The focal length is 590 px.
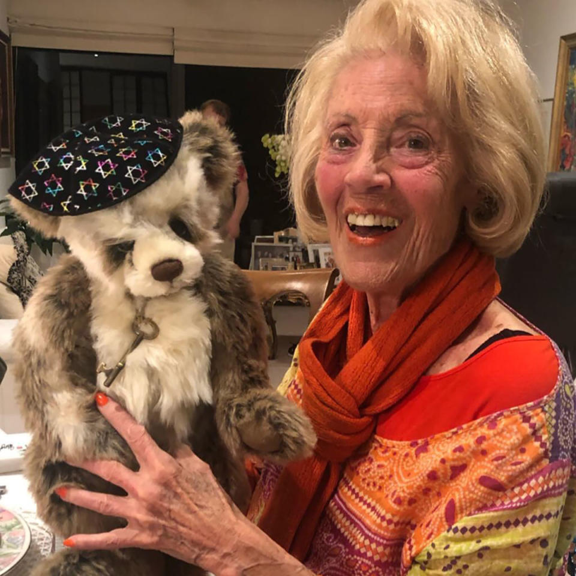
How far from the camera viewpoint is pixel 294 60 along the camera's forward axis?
14.2ft

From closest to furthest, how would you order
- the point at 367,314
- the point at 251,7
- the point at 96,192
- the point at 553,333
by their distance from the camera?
the point at 96,192, the point at 367,314, the point at 553,333, the point at 251,7

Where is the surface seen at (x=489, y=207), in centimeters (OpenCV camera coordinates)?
(31, -12, 90)

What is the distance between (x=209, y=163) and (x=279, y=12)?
3903mm

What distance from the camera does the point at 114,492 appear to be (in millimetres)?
778

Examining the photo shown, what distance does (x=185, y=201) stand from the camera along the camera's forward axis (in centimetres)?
74

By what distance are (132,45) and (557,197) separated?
321 centimetres

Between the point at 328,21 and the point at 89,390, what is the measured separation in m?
4.19

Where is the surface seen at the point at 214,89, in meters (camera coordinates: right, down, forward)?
(-0.54, -1.47, 4.38)

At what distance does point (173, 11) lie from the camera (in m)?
4.10

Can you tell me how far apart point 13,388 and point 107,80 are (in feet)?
12.9

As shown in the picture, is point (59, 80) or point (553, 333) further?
point (59, 80)

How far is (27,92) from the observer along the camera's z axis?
4.22 metres

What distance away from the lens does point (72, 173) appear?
27.5 inches

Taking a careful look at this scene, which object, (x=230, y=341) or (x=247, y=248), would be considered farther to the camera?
(x=247, y=248)

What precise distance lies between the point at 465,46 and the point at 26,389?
2.39ft

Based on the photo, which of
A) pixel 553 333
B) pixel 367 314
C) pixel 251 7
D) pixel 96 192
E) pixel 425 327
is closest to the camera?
pixel 96 192

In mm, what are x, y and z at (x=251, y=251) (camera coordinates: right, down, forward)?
(-273, -269, 4395)

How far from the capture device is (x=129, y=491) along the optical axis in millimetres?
734

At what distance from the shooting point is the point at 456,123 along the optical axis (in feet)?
2.71

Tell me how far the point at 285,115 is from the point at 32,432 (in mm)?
802

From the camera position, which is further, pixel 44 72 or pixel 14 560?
pixel 44 72

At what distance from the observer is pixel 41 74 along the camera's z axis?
4230 mm
